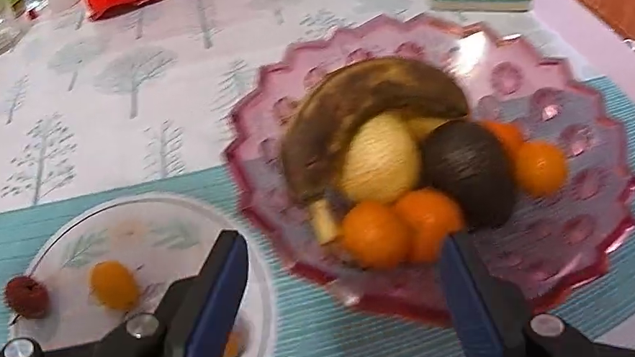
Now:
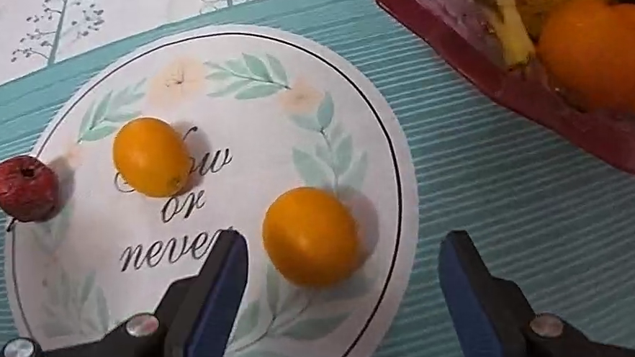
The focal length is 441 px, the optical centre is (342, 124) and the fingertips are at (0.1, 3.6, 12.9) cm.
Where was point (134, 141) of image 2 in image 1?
[103, 273]
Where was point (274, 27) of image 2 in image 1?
[195, 197]
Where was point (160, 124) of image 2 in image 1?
[120, 264]
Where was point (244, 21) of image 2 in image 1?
[174, 191]
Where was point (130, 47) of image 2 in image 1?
[94, 202]
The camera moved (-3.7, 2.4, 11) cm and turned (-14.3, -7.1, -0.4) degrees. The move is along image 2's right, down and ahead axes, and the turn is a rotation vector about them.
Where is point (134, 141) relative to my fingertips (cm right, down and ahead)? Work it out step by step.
Match in image 1: (103, 273)
Lens distortion: too large to triangulate
Depth by eye ≈ 16.5 cm
Right of the camera ≈ -8.5 cm
Down from the camera ≈ 0.7 cm
Offset = (right, down, depth) − fingertips = (-8.5, 0.7, 16.5) − (0.1, 3.6, 12.9) = (-8.6, -2.9, 3.6) cm
Between the fingers? no
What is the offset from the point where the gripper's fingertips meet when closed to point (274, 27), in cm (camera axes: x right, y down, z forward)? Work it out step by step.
Match in image 1: (195, 197)
Lens distortion: too large to triangulate
Depth by eye ≈ 22.9 cm
Right of the camera ≈ -3.6 cm
Down from the camera ≈ -5.2 cm
Offset = (right, down, depth) − fingertips = (-3.6, -5.2, 22.9) − (0.1, 3.6, 12.9) = (-3.7, -8.8, 10.0) cm
Between the fingers? no
